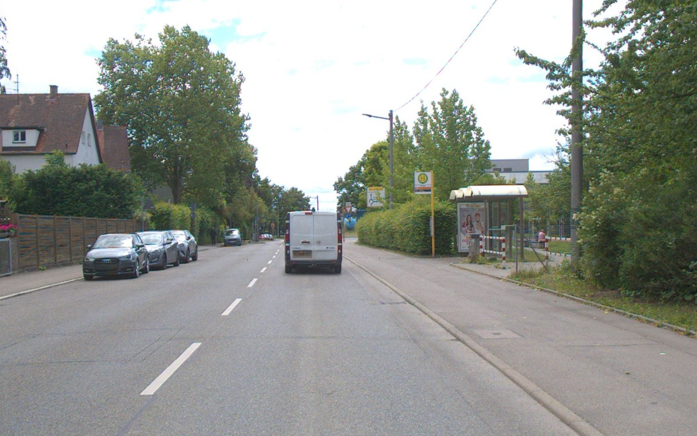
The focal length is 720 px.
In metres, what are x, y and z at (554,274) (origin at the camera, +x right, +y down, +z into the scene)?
(5.11, 1.33, 17.96)

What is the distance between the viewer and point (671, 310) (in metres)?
11.6

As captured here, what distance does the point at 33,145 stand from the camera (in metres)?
53.4

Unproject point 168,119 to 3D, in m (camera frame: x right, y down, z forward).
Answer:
(-19.58, -10.15, 77.87)

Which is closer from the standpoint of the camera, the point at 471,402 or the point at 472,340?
the point at 471,402

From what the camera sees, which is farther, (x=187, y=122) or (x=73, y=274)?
(x=187, y=122)

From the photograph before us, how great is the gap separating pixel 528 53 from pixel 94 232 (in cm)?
2478

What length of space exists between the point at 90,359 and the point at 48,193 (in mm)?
36713

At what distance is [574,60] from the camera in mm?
14737

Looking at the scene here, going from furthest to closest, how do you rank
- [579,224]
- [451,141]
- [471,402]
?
[451,141]
[579,224]
[471,402]

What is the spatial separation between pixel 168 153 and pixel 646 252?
6935cm

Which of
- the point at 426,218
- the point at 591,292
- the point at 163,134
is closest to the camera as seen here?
the point at 591,292

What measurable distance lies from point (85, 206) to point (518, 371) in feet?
123

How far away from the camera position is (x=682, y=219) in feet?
40.8

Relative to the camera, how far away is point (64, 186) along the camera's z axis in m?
41.3

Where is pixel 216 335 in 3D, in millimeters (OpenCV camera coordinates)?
(-1854, 1574, 10075)

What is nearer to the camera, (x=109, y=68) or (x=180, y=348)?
(x=180, y=348)

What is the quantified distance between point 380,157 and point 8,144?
30.4 metres

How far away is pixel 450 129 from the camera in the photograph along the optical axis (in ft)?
117

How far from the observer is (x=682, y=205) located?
41.1ft

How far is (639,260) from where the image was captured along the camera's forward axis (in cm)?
1317

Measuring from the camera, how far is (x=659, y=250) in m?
12.5

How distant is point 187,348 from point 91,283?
1388 cm
